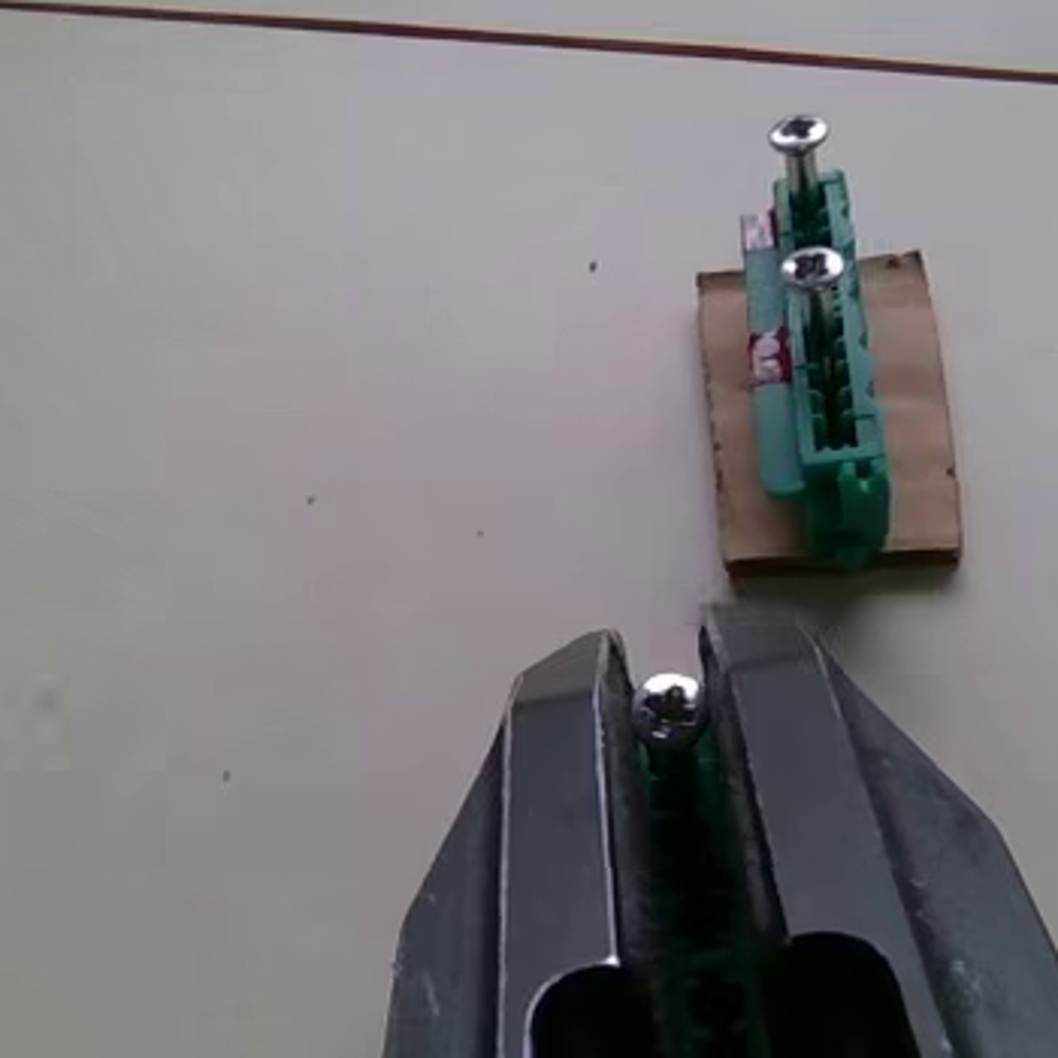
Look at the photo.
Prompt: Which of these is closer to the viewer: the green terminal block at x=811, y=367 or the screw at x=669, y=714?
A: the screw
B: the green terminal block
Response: A: the screw

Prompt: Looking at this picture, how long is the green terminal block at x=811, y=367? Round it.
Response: 5 cm

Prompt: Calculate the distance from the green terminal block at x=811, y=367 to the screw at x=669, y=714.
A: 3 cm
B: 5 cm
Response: B: 5 cm

